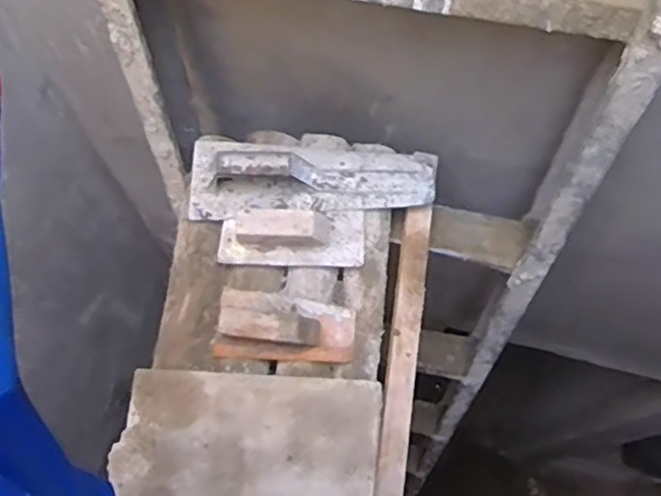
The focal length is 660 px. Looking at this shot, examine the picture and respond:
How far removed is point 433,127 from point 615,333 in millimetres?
882

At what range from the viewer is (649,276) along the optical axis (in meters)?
1.156

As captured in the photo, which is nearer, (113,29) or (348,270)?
(113,29)

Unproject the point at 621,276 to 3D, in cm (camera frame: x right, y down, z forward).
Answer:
(52.8, 5.3, 118.9)

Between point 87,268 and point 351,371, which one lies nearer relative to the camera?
point 351,371

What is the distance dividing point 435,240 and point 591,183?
231 millimetres

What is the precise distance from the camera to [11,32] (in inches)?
34.11

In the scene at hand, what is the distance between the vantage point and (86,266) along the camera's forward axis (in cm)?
125.8

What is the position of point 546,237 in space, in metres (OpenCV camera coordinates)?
(0.251, -0.012, 0.763)

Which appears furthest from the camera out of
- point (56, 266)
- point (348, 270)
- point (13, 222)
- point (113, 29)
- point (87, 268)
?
point (87, 268)

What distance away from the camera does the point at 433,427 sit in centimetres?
151.8

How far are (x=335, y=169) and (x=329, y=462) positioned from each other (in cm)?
34.8

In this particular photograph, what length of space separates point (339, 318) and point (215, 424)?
0.185 meters

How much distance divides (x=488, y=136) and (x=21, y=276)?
74.5cm

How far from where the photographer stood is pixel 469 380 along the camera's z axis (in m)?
1.191

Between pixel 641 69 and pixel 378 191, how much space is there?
1.131 ft

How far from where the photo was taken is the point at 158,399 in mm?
747

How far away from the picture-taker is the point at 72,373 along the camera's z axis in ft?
4.236

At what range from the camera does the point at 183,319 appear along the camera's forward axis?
2.583 feet

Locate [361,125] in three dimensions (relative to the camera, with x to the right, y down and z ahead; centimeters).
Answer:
(4.3, -16.9, 90.3)

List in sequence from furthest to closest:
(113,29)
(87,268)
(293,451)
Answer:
(87,268), (293,451), (113,29)

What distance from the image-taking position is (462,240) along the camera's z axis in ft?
2.826

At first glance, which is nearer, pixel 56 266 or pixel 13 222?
pixel 13 222
